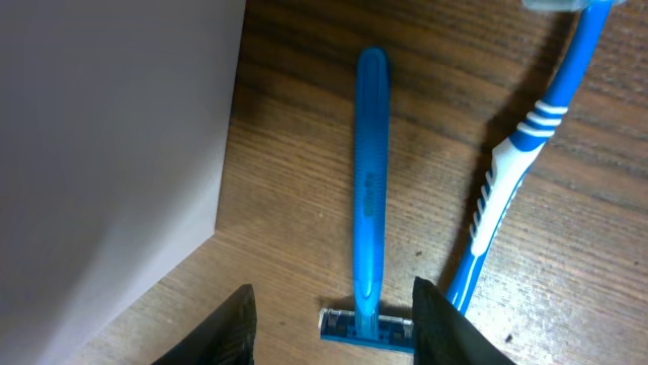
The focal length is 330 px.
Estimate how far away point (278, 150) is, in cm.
12.8
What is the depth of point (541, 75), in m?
0.099
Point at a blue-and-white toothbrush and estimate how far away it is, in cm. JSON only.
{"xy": [516, 152], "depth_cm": 10.2}
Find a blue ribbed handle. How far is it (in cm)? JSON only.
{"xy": [372, 84], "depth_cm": 10.6}
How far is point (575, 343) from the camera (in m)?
0.123
